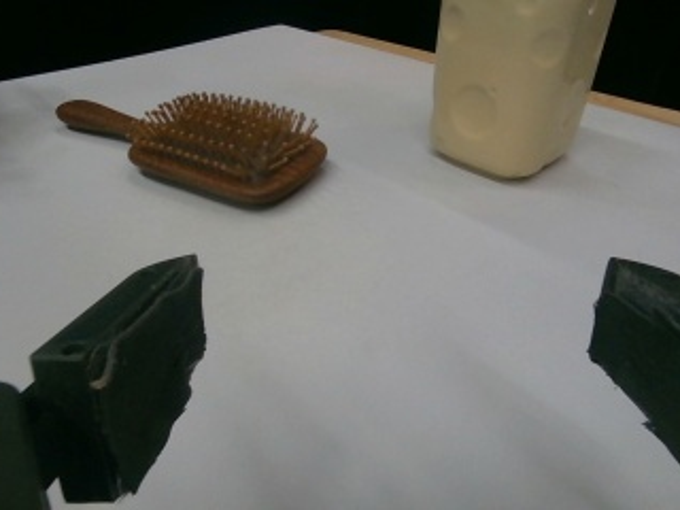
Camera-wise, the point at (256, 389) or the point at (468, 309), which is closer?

the point at (256, 389)

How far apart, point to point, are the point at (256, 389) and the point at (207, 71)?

about 16.5in

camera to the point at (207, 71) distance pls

about 19.5in

